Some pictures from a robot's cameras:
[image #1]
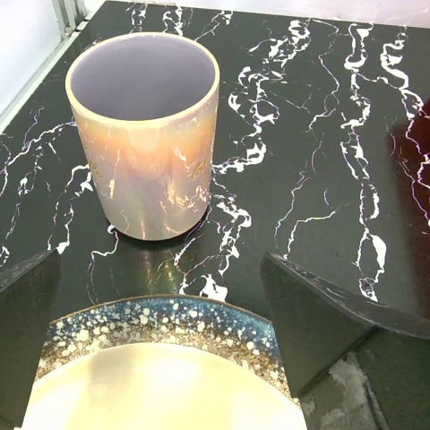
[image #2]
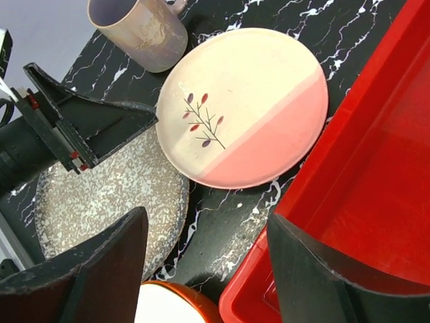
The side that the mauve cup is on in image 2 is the left.
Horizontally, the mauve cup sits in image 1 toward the left.
